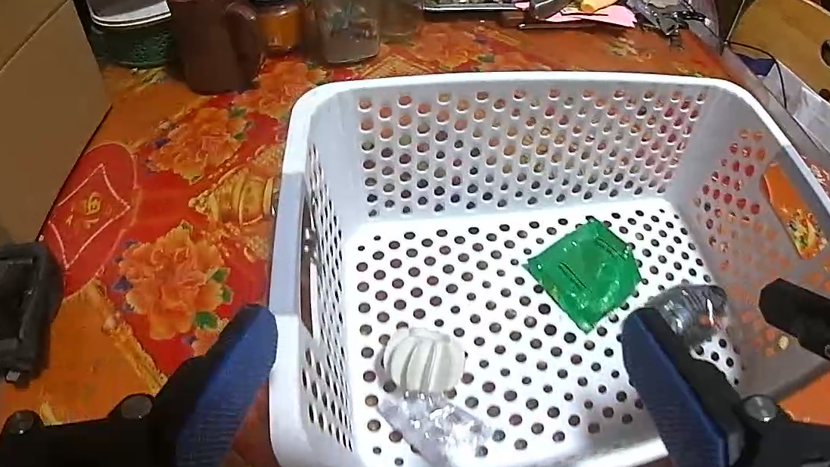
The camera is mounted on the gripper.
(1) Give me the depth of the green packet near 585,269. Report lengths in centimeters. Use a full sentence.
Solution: In this image, the depth of the green packet near 585,269 is roughly 30.3 cm.
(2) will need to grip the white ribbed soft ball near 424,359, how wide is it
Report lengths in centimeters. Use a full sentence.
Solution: Edge to edge, the white ribbed soft ball near 424,359 spans 4.4 cm.
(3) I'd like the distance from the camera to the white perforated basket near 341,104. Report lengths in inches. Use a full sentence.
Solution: The z-distance from the camera to the white perforated basket near 341,104 is 10.0 in.
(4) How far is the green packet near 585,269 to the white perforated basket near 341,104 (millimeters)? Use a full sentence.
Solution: The segment joining the green packet near 585,269 and the white perforated basket near 341,104 has a length of 191 mm.
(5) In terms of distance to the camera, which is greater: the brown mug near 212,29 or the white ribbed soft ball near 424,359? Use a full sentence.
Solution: Comparing the brown mug near 212,29 with the white ribbed soft ball near 424,359, the object at greater depth is the brown mug.
